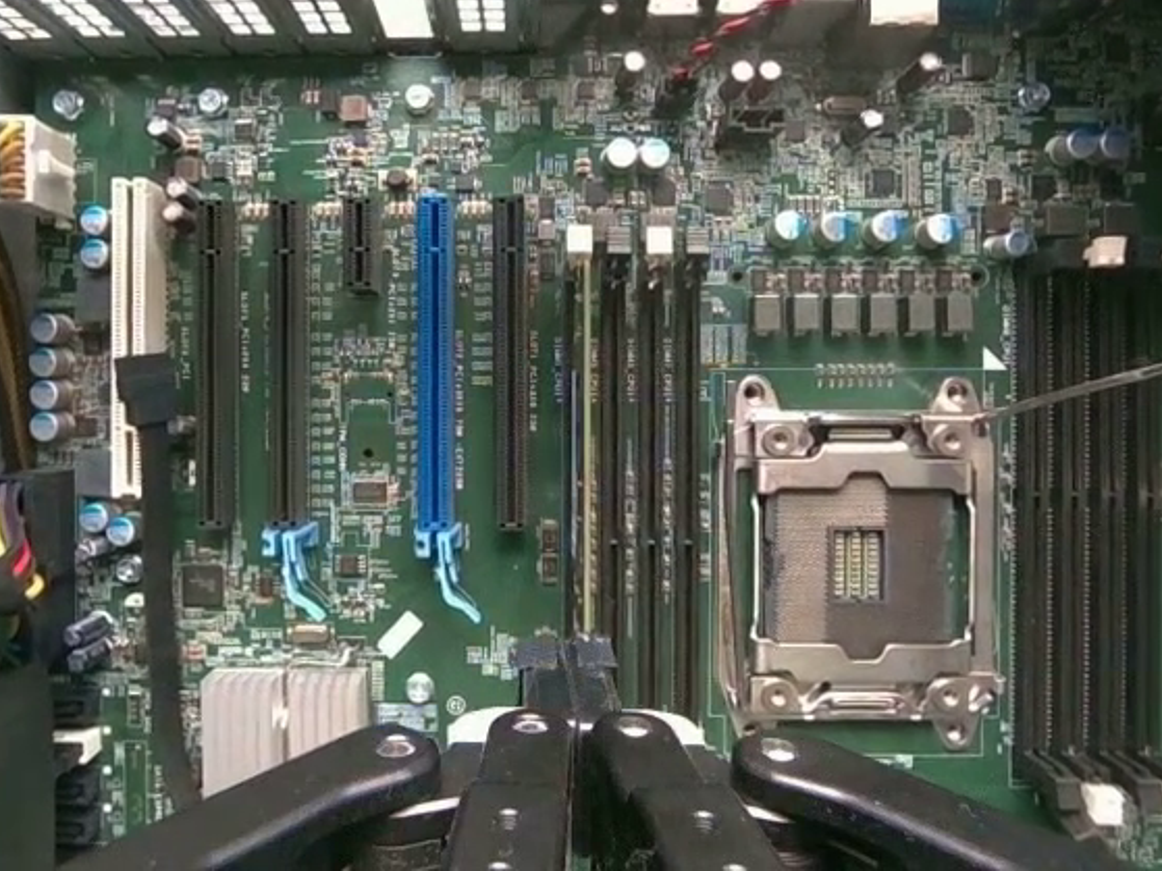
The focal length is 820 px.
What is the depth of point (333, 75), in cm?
23.2
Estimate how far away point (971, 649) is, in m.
0.224
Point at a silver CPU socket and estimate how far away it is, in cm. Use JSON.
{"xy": [863, 622], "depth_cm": 22.4}
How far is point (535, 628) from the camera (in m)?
0.230
